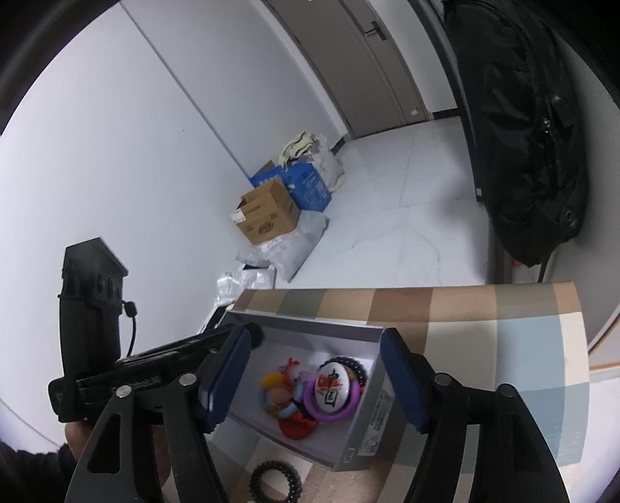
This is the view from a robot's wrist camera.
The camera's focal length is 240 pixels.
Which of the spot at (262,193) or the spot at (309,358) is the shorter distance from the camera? spot at (309,358)
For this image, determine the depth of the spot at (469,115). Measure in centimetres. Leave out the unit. 55.5
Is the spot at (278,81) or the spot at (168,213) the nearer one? spot at (168,213)
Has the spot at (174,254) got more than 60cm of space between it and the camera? yes
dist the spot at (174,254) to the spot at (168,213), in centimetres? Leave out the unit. 18.9
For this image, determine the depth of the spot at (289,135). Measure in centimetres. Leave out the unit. 157.1
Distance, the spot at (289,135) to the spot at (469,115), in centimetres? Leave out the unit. 133.0
